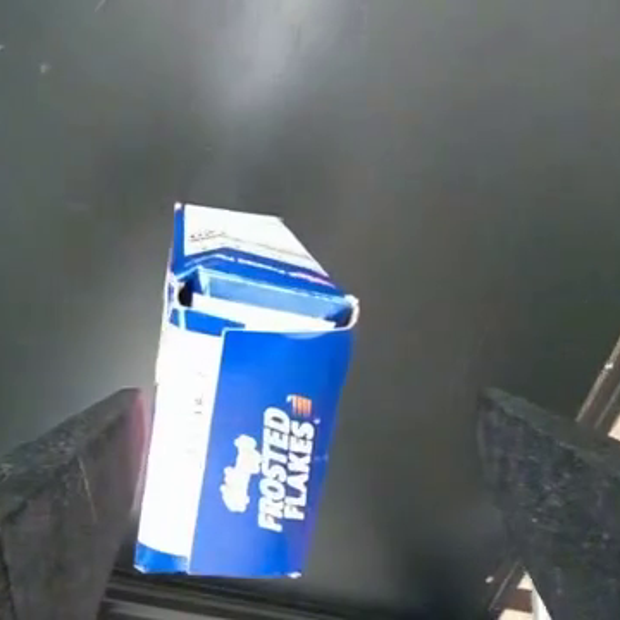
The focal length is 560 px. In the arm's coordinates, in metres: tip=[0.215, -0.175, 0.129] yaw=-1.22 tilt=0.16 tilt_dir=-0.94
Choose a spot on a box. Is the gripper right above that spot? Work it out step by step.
Box: at (259, 321)
Going straight down, the gripper lands at: (303, 392)
Offset right in the image ≈ -0.010 m
Offset up in the image ≈ 0.017 m
Image right, in the arm's axes = (cos(yaw), sin(yaw)) = (cos(-1.22), sin(-1.22)) = (0.344, -0.939)
Image up, in the arm's axes = (-sin(yaw), cos(yaw)) = (0.939, 0.344)
Move = offset right × image right + offset up × image up = -0.010 × (0.344, -0.939) + 0.017 × (0.939, 0.344) = (0.013, 0.015) m
Target = tip + move = (0.215, -0.175) + (0.013, 0.015) = (0.228, -0.160) m
Length of the move = √(0.013² + 0.015²) = 0.01985 m
Lined up (within 0.02 m)? 0.01985 < 0.02, so yes
